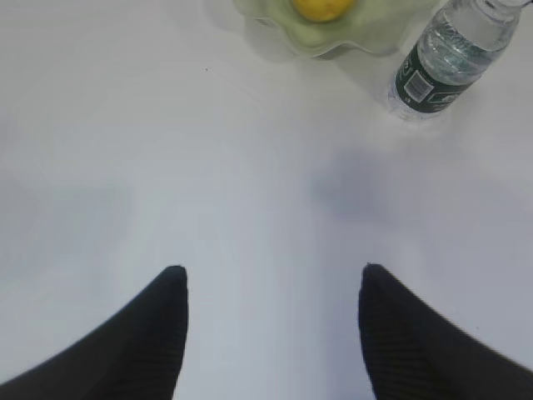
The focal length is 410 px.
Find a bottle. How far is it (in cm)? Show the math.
Location: (445, 59)
Opposite edges: (429, 22), (482, 73)
Apparent size = √((482 − 429)² + (73 − 22)²) = 74 px
True size ≈ 5.8 cm
Depth = focal length × true size / apparent size = 410 × 5.8 / 74 = 32.1 cm
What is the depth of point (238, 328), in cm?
36.1
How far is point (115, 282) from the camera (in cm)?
36.8
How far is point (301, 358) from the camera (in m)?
0.357
